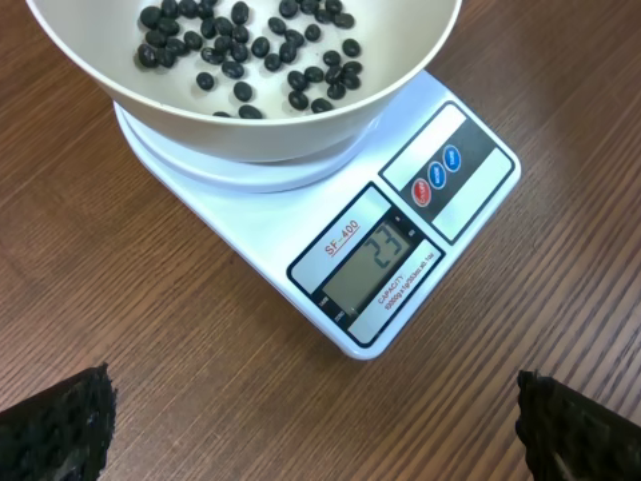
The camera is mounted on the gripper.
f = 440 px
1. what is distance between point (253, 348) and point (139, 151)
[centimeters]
About 11.6 centimeters.
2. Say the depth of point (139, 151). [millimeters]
Roughly 222 millimeters.
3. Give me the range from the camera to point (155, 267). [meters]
Around 0.227 meters.
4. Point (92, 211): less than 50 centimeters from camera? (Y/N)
Y
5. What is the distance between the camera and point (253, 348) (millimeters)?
222 millimeters.
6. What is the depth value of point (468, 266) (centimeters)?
The depth is 24.8 centimeters.
